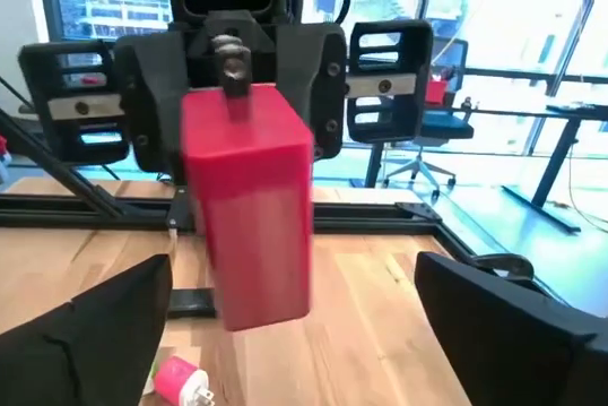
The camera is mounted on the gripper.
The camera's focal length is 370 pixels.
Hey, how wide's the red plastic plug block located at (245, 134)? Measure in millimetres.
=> 25
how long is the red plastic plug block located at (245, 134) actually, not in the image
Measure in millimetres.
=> 59
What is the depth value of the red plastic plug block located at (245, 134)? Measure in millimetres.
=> 81
